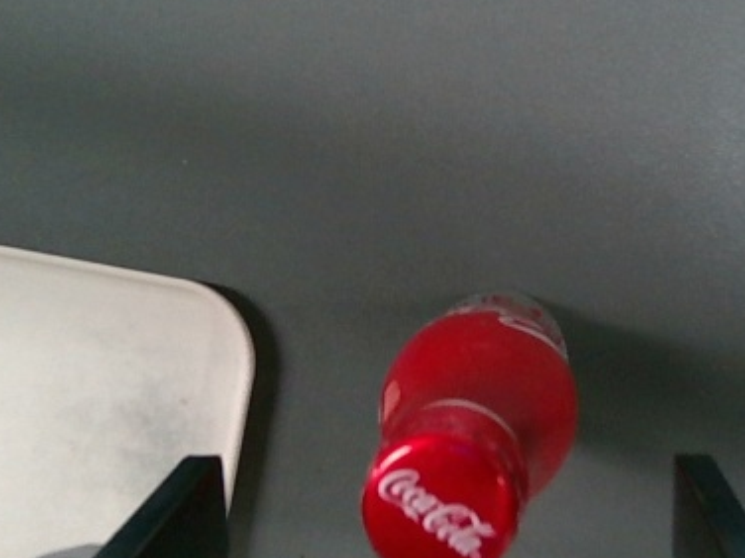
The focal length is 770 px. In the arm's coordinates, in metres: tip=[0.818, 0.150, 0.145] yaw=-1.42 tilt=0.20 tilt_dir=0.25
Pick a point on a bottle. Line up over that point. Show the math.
Bottle: at (474, 414)
Going straight down, the gripper lands at: (440, 470)
Error right in the picture ≈ 0.007 m
Error up in the picture ≈ 0.015 m
Picture right, in the arm's axes = (cos(yaw), sin(yaw)) = (cos(-1.42), sin(-1.42)) = (0.150, -0.989)
Picture up, in the arm's axes = (-sin(yaw), cos(yaw)) = (0.989, 0.150)
Move = error right × picture right + error up × picture up = 0.007 × (0.150, -0.989) + 0.015 × (0.989, 0.150) = (0.016, -0.005) m
Goal = tip + move = (0.818, 0.150) + (0.016, -0.005) = (0.834, 0.145) m
Distance to move = √(0.016² + (-0.005)²) = 0.017 m
Lined up before the move (within 0.02 m)? 0.017 < 0.02, so yes
